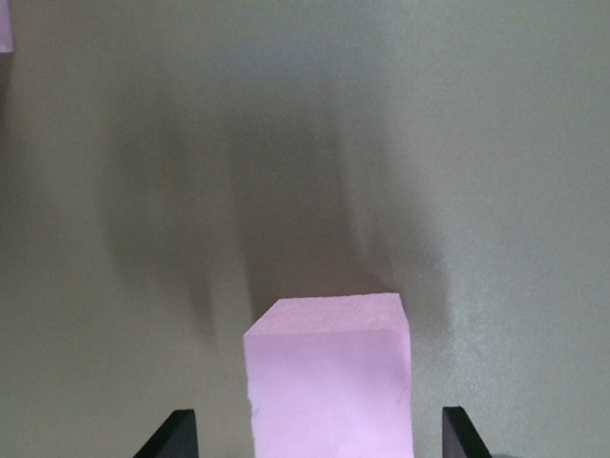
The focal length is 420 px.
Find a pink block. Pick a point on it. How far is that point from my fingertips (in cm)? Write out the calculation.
Where the fingertips would meet: at (320, 413), depth ≈ 16.4 cm
Pink block: at (327, 359), depth ≈ 14.4 cm
Ahead = object depth - fingertip depth = 14.4 - 16.4 = -2.0 cm
Right of the fingertips ≈ 0.4 cm
Down from the fingertips ≈ -2.6 cm
Straight-line distance = √(ahead² + right² + down²) = √((-2.0)² + 0.4² + (-2.6)²) = 3.3 cm
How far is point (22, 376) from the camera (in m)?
0.215
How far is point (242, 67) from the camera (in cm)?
19.3
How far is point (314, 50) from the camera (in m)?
0.190
